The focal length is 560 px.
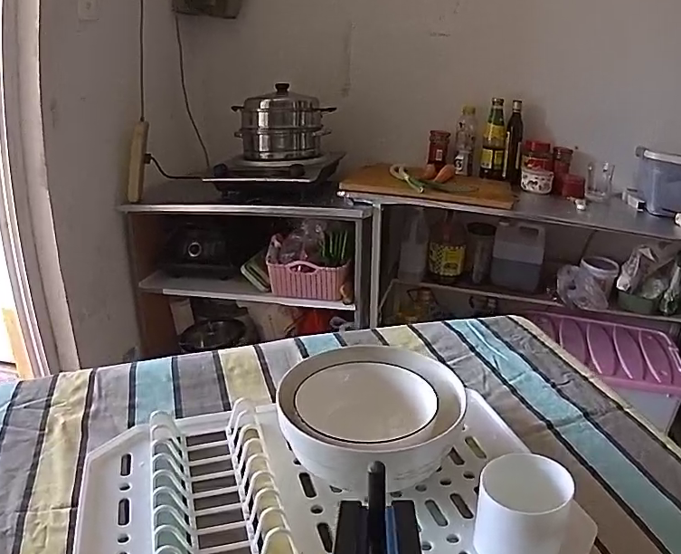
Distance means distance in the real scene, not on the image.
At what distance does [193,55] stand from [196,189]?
564 millimetres

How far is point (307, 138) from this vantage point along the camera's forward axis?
62.14 inches

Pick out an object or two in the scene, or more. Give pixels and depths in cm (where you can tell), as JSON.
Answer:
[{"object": "white bowl", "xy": [369, 419], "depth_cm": 45.7}, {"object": "white cup", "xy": [523, 510]}, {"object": "striped tablecloth", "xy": [25, 464], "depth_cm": 46.5}]

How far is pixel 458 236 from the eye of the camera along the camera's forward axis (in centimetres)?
170.7

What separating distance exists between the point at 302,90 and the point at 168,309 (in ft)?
2.785

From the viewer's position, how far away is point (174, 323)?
6.024 ft

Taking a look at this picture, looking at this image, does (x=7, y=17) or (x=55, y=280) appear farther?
(x=55, y=280)

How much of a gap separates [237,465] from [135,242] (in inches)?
51.39

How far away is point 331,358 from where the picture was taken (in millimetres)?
498

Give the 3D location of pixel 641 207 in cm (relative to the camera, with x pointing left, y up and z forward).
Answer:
(-88.9, 23.8, 148.7)

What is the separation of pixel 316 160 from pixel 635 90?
102.7 centimetres

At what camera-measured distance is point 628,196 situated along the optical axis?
155.0cm

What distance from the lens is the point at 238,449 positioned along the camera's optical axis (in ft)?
1.561

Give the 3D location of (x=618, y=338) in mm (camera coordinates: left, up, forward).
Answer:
(-842, -163, 1537)

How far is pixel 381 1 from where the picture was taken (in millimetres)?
1660

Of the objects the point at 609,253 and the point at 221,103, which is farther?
the point at 221,103

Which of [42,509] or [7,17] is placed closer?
[42,509]

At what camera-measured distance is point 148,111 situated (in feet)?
5.198
